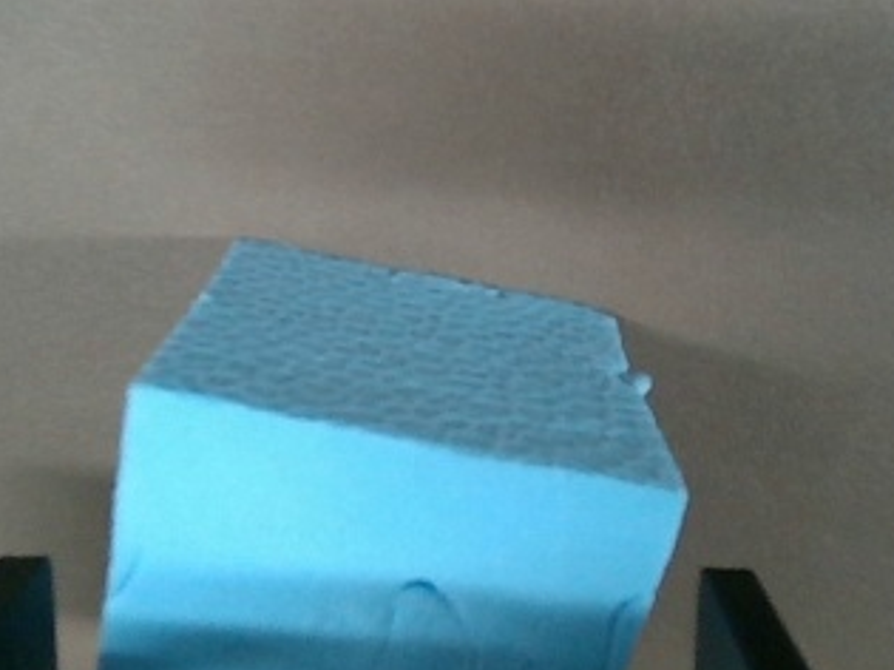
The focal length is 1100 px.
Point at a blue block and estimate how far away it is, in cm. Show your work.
Pixel: (381, 603)
Edges: (110, 547), (641, 625)
Span in pixels = √((641 - 110)² + (625 - 547)²) = 537 px
Actual span ≈ 5.8 cm
Depth = focal length · actual span / span in pixels = 1100 · 5.8 / 537 = 11.9 cm
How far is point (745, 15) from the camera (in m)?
0.16
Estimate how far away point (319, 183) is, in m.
0.17
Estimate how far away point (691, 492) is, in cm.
18.1
